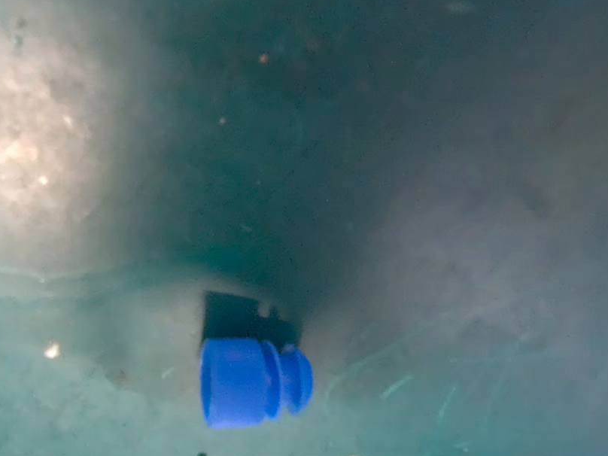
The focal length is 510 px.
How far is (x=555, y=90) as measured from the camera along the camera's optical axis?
0.295ft

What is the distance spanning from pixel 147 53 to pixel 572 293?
91mm

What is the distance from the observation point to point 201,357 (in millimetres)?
103

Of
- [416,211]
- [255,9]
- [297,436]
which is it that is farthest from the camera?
[297,436]

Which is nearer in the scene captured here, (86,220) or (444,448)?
(86,220)

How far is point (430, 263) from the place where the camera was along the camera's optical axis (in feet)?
0.335

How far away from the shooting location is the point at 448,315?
11.0cm

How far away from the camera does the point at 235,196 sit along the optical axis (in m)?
0.087

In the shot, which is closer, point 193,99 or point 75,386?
point 193,99

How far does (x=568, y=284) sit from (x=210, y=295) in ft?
0.227

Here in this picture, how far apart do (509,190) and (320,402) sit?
55 mm

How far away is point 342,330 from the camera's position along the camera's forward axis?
106 mm

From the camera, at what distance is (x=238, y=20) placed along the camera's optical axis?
0.241 feet

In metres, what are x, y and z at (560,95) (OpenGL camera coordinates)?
(0.039, 0.019, -0.090)

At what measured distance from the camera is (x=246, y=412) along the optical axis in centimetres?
9.4

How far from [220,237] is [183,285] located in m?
0.012

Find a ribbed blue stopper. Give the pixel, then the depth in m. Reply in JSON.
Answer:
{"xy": [253, 384], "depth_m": 0.094}

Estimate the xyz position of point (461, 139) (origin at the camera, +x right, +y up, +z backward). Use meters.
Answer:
(0.025, 0.014, -0.091)
